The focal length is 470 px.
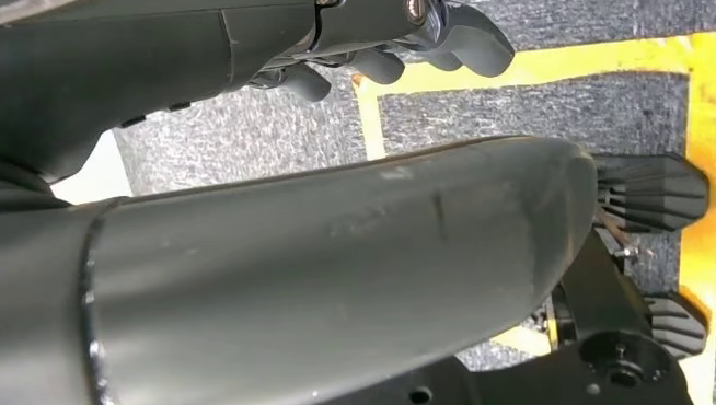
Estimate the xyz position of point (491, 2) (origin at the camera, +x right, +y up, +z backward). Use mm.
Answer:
(145, 218, -501)

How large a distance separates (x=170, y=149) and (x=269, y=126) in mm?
317

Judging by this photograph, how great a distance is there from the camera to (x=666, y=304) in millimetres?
489

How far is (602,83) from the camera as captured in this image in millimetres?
463

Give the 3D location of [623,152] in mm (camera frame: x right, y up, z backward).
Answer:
(273, 51, -475)

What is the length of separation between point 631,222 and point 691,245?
60mm

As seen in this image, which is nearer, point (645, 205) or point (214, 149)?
point (645, 205)

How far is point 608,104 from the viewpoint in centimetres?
46.7

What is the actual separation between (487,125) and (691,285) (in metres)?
0.27

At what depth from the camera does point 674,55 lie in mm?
419

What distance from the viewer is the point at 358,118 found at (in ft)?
2.17

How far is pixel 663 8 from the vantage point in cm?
41.2

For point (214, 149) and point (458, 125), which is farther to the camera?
point (214, 149)

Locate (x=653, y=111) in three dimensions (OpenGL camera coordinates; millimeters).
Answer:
(287, 89, -446)

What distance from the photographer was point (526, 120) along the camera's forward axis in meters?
0.52

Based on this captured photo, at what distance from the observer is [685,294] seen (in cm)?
48.4

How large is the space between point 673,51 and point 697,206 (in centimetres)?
14.9

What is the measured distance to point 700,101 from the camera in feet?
1.38

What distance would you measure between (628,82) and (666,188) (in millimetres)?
111

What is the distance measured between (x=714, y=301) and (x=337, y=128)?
495 mm
